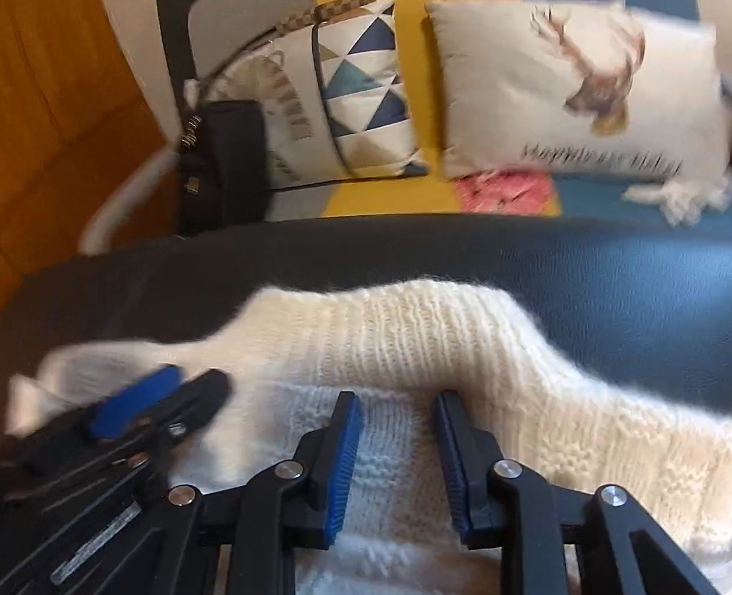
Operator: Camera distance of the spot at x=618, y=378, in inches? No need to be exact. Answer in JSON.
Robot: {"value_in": 4}
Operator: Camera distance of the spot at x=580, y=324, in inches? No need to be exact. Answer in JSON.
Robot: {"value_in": 5}
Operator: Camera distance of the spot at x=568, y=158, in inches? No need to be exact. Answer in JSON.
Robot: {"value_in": 17}
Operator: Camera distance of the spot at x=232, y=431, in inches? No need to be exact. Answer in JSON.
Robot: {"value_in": 5}
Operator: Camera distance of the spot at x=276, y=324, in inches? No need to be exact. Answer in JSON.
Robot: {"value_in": 6}
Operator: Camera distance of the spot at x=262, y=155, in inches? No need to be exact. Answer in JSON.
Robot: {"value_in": 24}
